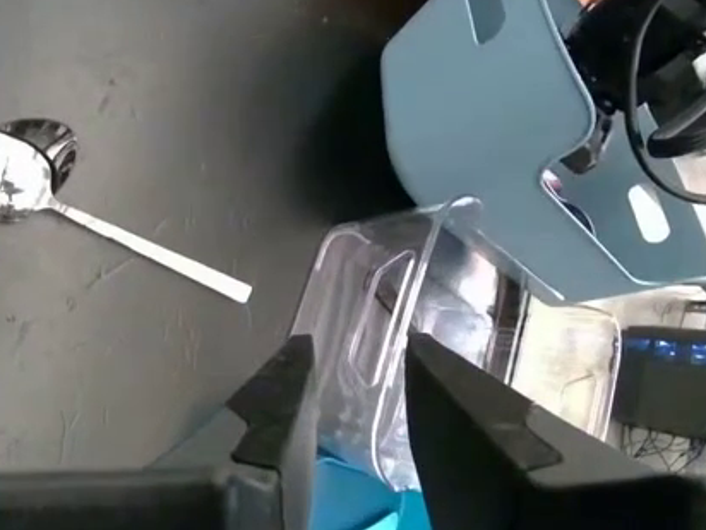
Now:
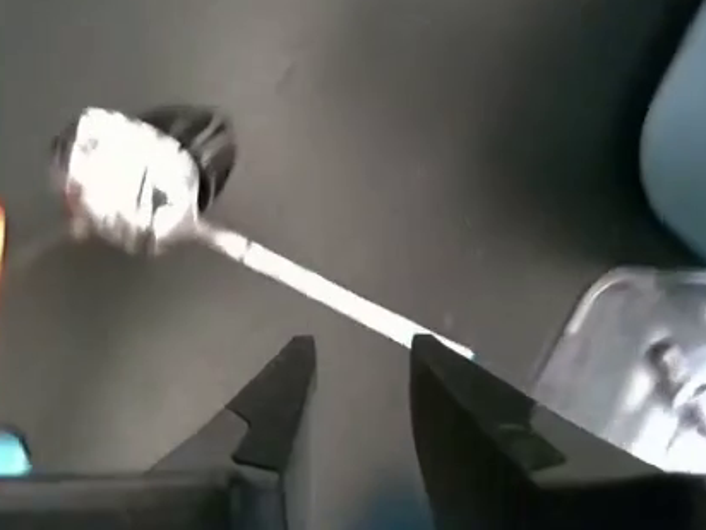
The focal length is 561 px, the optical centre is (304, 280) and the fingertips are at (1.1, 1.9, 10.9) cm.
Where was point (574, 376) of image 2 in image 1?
[325, 299]
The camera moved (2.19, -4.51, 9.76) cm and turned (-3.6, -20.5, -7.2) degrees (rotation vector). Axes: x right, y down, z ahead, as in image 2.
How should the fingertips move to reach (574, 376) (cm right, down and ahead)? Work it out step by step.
Match in image 1: (325, 299)
Lens distortion: small
Corrected for the turn = (325, 299) rotated by (3.6, 20.5, 7.2) degrees = (537, 280)
Shift in y = 280 - 376 = -96 px
Pixels from centre = 280 - 280 = 0 px
Depth = (focal length * move down - pixels from centre * move ahead) / shift = (561 * (-4.51) - 0 * 9.76) / (-96) = (-2530.11 - 0) / (-96) = -2530.11 / (-96) = 26.4 cm
Right of the camera ~ 12.9 cm
Down from the camera ~ 4.5 cm
Offset = (right, down, depth) - fingertips = (12.9, 4.5, 26.4) - (1.1, 1.9, 10.9) = (11.8, 2.6, 15.5) cm
Between the fingers? no
